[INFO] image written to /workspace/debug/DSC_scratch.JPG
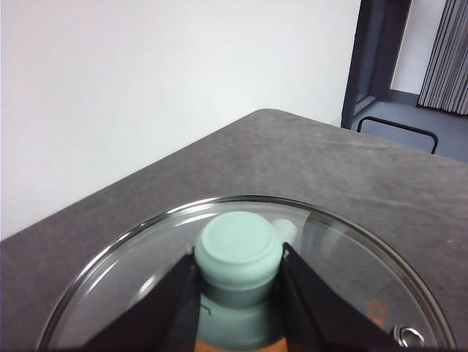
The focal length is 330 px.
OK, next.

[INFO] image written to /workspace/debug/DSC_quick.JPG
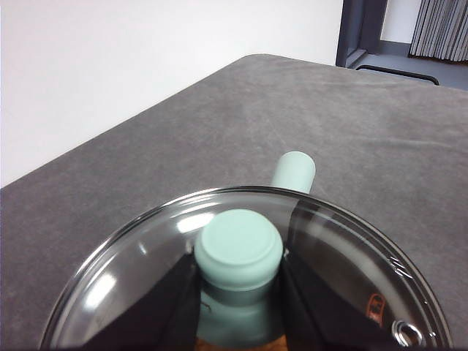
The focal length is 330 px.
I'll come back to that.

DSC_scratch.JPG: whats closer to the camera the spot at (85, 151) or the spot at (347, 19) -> The spot at (85, 151).
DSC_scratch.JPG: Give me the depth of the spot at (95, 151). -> About 0.573 m.
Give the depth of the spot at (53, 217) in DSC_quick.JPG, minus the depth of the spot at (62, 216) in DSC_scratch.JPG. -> -0.148 m.
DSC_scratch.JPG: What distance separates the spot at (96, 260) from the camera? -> About 0.157 m.
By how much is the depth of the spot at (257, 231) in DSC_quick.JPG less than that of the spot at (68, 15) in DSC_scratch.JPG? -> 0.351 m.
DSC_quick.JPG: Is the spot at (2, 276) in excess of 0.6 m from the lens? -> No.
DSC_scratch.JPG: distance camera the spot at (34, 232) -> About 0.510 m.
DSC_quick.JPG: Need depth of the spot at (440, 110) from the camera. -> About 0.564 m.
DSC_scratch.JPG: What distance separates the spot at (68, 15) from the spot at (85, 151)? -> About 0.206 m.
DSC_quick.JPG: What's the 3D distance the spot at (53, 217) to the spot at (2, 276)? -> About 0.083 m.
